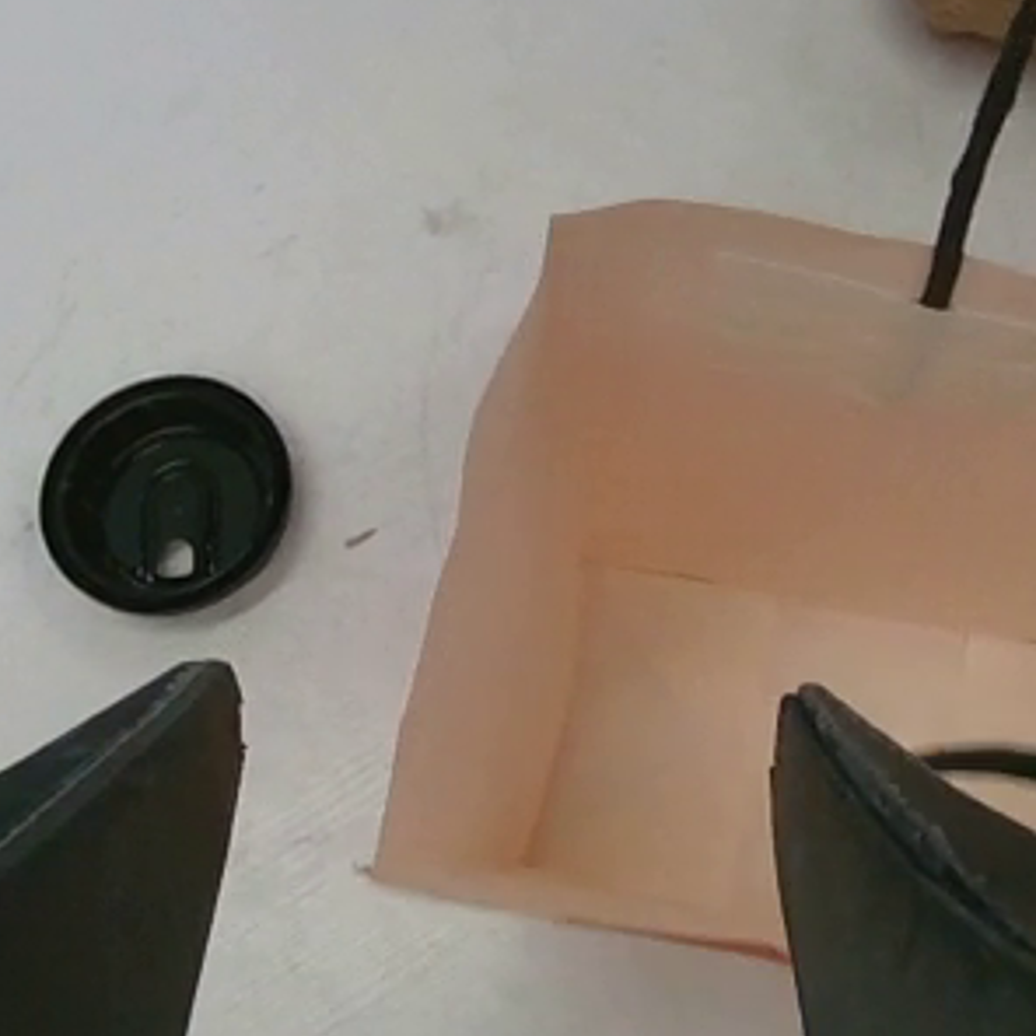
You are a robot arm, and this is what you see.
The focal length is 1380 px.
Prompt: width of the black lid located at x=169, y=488 more than 20 centimetres?
Response: nope

Prompt: Determine whether the black lid must move left or right to become horizontally centred in the image.
Response: right

